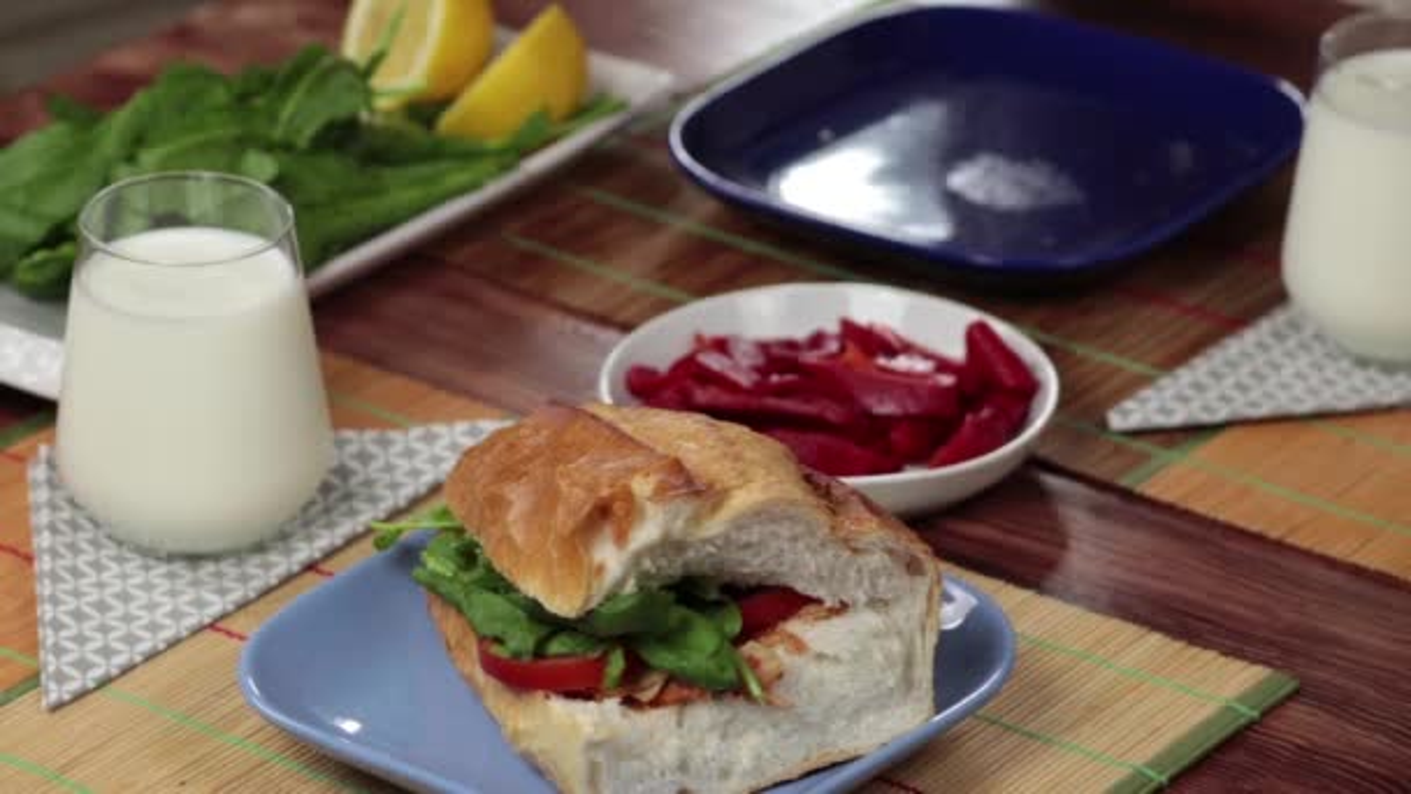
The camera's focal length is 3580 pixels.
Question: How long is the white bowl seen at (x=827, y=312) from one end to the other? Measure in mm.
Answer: 131 mm

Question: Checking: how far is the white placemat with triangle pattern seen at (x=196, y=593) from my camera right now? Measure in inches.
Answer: 39.6 in

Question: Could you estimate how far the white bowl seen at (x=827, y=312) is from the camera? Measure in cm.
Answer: 112.9 cm

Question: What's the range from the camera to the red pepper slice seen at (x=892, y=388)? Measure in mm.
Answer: 1050 mm

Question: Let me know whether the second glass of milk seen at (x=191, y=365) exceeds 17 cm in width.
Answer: No

